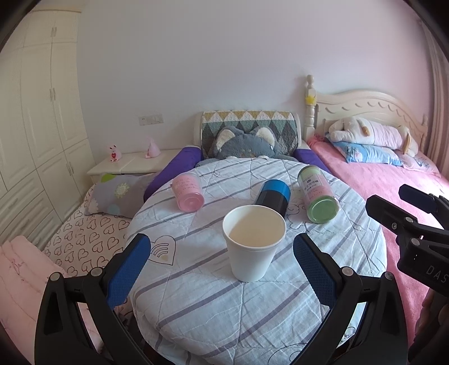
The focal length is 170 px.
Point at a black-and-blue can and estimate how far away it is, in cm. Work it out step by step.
Pixel: (274, 196)
Endpoints: (261, 189), (288, 202)
Apparent size = sqrt((288 - 261)**2 + (202 - 189)**2) = 30 px
Physical size ~ 5.5 cm
Distance from the camera = focal length * physical size / apparent size = 170 * 5.5 / 30 = 31.2 cm
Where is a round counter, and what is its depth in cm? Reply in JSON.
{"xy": [213, 317], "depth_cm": 16.7}
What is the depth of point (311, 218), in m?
0.290
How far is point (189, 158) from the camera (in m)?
1.009
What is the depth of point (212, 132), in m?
1.145
